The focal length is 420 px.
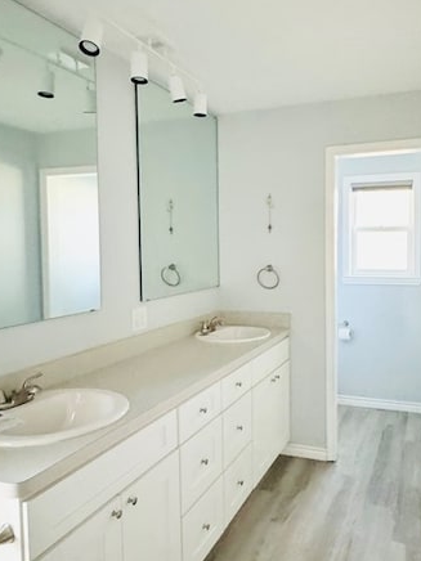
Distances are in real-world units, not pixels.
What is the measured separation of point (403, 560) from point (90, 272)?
1.98 metres

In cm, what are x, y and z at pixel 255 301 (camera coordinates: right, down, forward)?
(35, 14, 302)

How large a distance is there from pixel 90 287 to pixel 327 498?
1785mm

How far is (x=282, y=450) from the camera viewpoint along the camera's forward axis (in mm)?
2966

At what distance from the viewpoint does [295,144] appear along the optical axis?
2.78 meters

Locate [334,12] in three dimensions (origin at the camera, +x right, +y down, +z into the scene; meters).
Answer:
(0.52, -1.11, 1.66)

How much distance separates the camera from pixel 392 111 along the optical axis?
250 cm

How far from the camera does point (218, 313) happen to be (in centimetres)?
309

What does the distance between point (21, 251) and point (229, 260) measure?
62.7 inches

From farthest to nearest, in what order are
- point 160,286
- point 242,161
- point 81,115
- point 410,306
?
point 410,306 → point 242,161 → point 160,286 → point 81,115

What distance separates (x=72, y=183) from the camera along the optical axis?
1956 mm

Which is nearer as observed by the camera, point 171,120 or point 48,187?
point 48,187

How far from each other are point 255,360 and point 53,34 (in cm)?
180

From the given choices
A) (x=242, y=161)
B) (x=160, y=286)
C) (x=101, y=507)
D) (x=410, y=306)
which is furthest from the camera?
(x=410, y=306)

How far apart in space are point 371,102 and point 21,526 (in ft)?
8.86

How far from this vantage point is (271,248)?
293 centimetres

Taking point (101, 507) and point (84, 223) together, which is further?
point (84, 223)

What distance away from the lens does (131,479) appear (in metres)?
1.44

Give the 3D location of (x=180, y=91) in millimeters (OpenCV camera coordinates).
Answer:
(-122, -926, 2084)

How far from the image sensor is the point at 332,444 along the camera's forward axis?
2849mm

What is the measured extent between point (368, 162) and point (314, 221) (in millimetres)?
1299

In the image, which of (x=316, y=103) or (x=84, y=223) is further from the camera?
(x=316, y=103)

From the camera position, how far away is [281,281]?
9.58 ft
